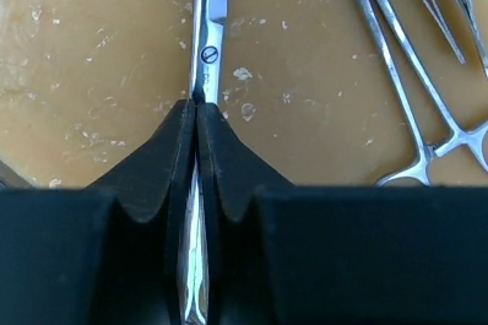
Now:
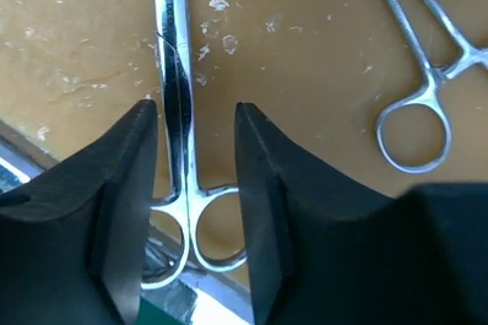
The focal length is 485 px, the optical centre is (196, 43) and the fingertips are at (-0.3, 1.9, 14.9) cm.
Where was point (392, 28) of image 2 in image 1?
[394, 107]
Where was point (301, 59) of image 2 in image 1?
[310, 129]
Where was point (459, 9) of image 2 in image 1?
[452, 95]
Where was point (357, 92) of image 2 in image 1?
[357, 163]
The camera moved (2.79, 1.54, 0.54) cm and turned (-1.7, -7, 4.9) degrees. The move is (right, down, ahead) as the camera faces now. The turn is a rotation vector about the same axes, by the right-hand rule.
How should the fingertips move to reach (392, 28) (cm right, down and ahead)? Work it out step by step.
Match in image 1: (394, 107)
Lens distortion: small
Corrected for the turn = (394, 107) rotated by (1.7, 7, -4.9) degrees = (471, 75)
Parallax in x = 471 − 392 = 79 px
Pixels from centre = 471 − 196 = 275 px
Depth = (focal length × move right − pixels from centre × move ahead) ÷ parallax = (485 × 2.79 − 275 × 0.54) ÷ 79 = (1353.15 − 148.5) ÷ 79 = 1204.65 ÷ 79 = 15.2 cm
Right of the camera = (x − centre x) × depth ÷ focal length = (392 − 196) × 15.2 ÷ 485 = 6.1 cm
Down from the camera = (y − centre y) × depth ÷ focal length = (28 − 43) × 15.2 ÷ 485 = -0.5 cm
Offset = (right, down, depth) − fingertips = (6.1, -0.5, 15.2) − (-0.3, 1.9, 14.9) = (6.4, -2.4, 0.3) cm
Is that point where the fingertips would close? no
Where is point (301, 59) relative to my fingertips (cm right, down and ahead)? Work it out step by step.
Match in image 1: (310, 129)
Lens distortion: small
Corrected for the turn = (310, 129) rotated by (1.7, 7, -4.9) degrees = (381, 104)
Parallax in x = 381 − 301 = 80 px
Pixels from centre = 381 − 196 = 185 px
Depth = (focal length × move right − pixels from centre × move ahead) ÷ parallax = (485 × 2.79 − 185 × 0.54) ÷ 80 = (1353.15 − 99.9) ÷ 80 = 1253.25 ÷ 80 = 15.7 cm
Right of the camera = (x − centre x) × depth ÷ focal length = (301 − 196) × 15.7 ÷ 485 = 3.4 cm
Down from the camera = (y − centre y) × depth ÷ focal length = (59 − 43) × 15.7 ÷ 485 = 0.5 cm
Offset = (right, down, depth) − fingertips = (3.4, 0.5, 15.7) − (-0.3, 1.9, 14.9) = (3.7, -1.4, 0.8) cm
Is that point where the fingertips would close? maybe
